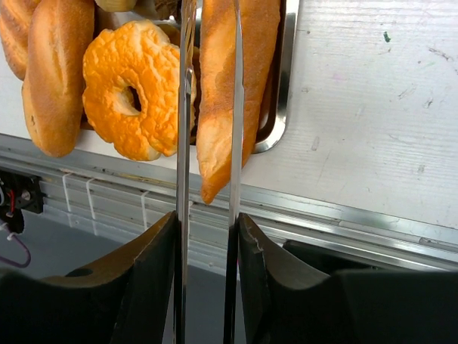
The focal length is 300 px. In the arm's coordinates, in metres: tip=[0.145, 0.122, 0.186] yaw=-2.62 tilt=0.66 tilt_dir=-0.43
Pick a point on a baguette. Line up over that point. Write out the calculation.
Baguette: at (63, 23)
Where the gripper would land: (286, 146)
Error right in the image ≈ -0.225 m
Error up in the image ≈ 0.117 m
Image right, in the arm's axes = (cos(yaw), sin(yaw)) = (cos(-2.62), sin(-2.62)) = (-0.867, -0.498)
Image up, in the arm's axes = (-sin(yaw), cos(yaw)) = (0.498, -0.867)
Move = error right · image right + error up · image up = -0.225 · (-0.867, -0.498) + 0.117 · (0.498, -0.867) = (0.253, 0.011) m
Goal = tip + move = (0.145, 0.122) + (0.253, 0.011) = (0.398, 0.133) m
Distance to move = √(0.253² + 0.011²) = 0.253 m
Lined up before moving (within 0.02 m)? 0.253 ≥ 0.02, so no
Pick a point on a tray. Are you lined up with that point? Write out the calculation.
Tray: at (273, 122)
Where the gripper would land: (286, 146)
Error right in the image ≈ -0.012 m
Error up in the image ≈ 0.023 m
Image right, in the arm's axes = (cos(yaw), sin(yaw)) = (cos(-2.62), sin(-2.62)) = (-0.867, -0.498)
Image up, in the arm's axes = (-sin(yaw), cos(yaw)) = (0.498, -0.867)
Move = error right · image right + error up · image up = -0.012 · (-0.867, -0.498) + 0.023 · (0.498, -0.867) = (0.022, -0.014) m
Goal = tip + move = (0.145, 0.122) + (0.022, -0.014) = (0.167, 0.108) m
Distance to move = √(0.022² + (-0.014)²) = 0.026 m
Lined up (within 0.02 m)? 0.026 ≥ 0.02, so no
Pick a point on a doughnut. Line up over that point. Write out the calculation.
Doughnut: at (134, 56)
Where the gripper would land: (286, 146)
Error right in the image ≈ -0.142 m
Error up in the image ≈ 0.084 m
Image right, in the arm's axes = (cos(yaw), sin(yaw)) = (cos(-2.62), sin(-2.62)) = (-0.867, -0.498)
Image up, in the arm's axes = (-sin(yaw), cos(yaw)) = (0.498, -0.867)
Move = error right · image right + error up · image up = -0.142 · (-0.867, -0.498) + 0.084 · (0.498, -0.867) = (0.165, -0.002) m
Goal = tip + move = (0.145, 0.122) + (0.165, -0.002) = (0.310, 0.120) m
Distance to move = √(0.165² + (-0.002)²) = 0.165 m
Lined up before moving (within 0.02 m)? 0.165 ≥ 0.02, so no
